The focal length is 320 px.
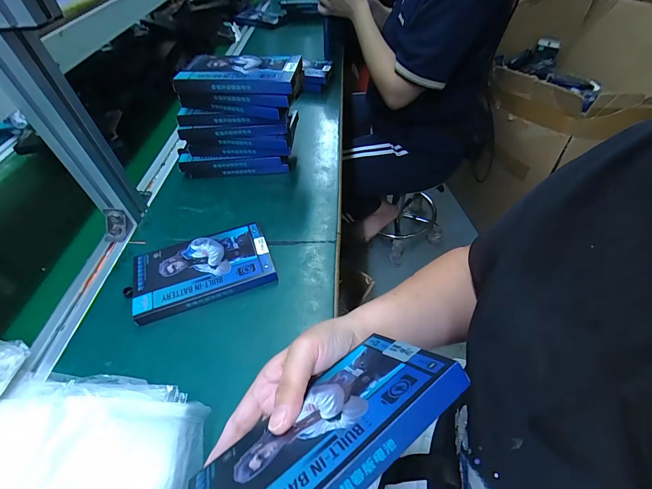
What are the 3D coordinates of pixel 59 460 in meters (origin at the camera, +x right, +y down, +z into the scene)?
(-0.229, 0.186, 0.273)

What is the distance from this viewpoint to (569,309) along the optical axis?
16.6cm

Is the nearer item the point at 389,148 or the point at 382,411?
the point at 382,411

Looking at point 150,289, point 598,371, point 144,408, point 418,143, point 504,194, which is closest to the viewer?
point 598,371

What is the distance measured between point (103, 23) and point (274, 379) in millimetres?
1271

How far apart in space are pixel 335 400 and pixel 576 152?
0.991 meters

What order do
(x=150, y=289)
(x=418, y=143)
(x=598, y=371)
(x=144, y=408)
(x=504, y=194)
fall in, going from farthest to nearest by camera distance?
(x=504, y=194)
(x=418, y=143)
(x=150, y=289)
(x=144, y=408)
(x=598, y=371)

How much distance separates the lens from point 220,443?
23.8 centimetres

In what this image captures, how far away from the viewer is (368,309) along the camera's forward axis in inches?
11.60

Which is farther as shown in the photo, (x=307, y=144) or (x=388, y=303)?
(x=307, y=144)

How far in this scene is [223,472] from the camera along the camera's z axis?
19.4cm

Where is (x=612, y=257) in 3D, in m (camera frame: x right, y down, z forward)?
(0.142, 0.007, 0.157)

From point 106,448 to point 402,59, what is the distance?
2.639ft

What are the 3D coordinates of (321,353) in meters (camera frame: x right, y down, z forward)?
(-0.004, 0.083, 0.241)

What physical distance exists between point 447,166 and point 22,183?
3.299ft

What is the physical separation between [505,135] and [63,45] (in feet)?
4.453

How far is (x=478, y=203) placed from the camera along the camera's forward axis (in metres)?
1.042

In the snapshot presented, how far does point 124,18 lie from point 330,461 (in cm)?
135.0

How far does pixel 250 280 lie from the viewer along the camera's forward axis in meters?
0.379

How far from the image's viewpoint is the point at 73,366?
1.093 feet

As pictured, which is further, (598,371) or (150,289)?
(150,289)

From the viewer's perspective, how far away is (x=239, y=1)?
4.097 ft

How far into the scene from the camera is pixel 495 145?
3.249 feet
